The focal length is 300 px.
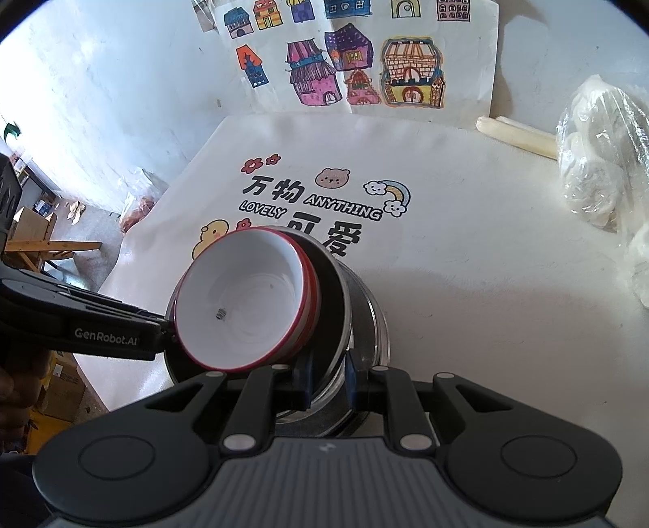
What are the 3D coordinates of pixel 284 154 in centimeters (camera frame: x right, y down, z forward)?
(-5.6, -16.7, 36.8)

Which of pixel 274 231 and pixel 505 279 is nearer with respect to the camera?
pixel 274 231

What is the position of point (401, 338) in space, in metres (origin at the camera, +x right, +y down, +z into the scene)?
(0.057, 0.043, 0.221)

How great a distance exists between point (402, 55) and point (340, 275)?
298 millimetres

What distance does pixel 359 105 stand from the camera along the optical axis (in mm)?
364

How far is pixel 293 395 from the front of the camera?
9.1cm

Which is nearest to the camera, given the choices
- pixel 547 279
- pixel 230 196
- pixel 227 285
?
pixel 227 285

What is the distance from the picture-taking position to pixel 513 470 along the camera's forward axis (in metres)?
0.041

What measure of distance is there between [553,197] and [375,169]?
19.9 cm

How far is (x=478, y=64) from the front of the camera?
0.766 ft

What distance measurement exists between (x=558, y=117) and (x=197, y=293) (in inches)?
15.71

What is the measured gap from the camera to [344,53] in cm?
29.4

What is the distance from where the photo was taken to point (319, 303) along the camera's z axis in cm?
14.5

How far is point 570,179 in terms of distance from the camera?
201 mm

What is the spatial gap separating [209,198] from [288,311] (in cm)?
28.0

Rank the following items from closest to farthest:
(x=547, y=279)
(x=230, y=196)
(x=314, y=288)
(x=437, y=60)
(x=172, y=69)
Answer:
(x=314, y=288)
(x=547, y=279)
(x=437, y=60)
(x=230, y=196)
(x=172, y=69)

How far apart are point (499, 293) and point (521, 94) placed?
23.5cm

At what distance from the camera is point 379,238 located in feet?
0.884

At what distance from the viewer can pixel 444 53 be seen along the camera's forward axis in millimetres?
243

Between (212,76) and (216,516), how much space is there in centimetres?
56.7

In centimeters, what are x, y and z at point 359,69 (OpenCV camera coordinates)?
(4.1, -26.9, 31.0)

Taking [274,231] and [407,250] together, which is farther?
[407,250]

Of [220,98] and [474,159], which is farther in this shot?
[220,98]
